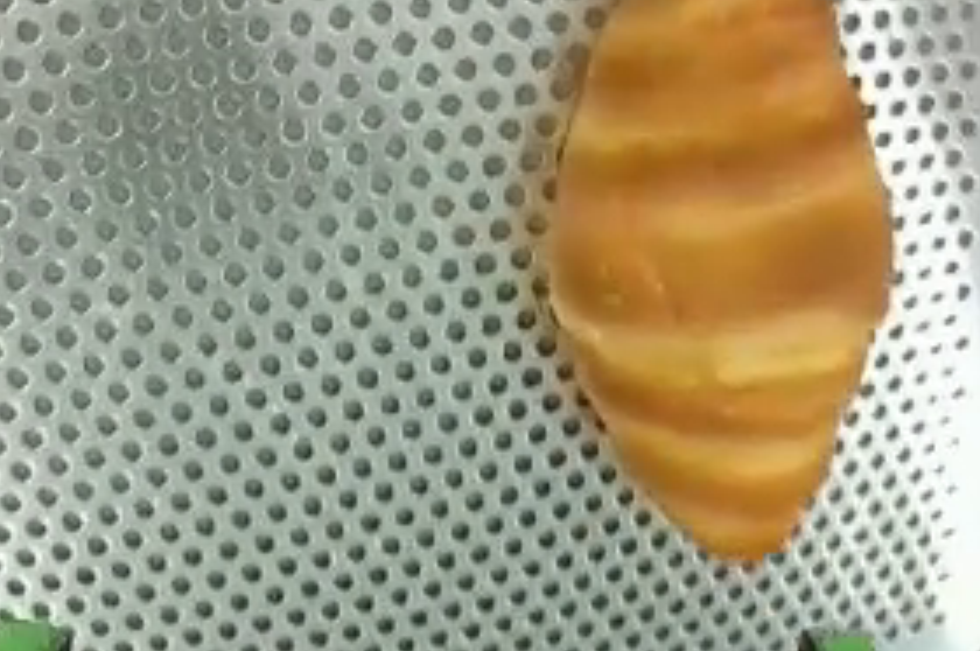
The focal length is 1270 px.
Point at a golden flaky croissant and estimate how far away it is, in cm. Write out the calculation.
Pixel: (719, 211)
Edge pixels: (554, 220), (887, 220)
Span in the image = 887 − 554 = 333 px
Real span ≈ 6.5 cm
Depth = focal length × real span / span in the image = 1270 × 6.5 / 333 = 24.8 cm
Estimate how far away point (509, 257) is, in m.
0.270
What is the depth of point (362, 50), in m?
0.252
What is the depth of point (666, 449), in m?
0.254
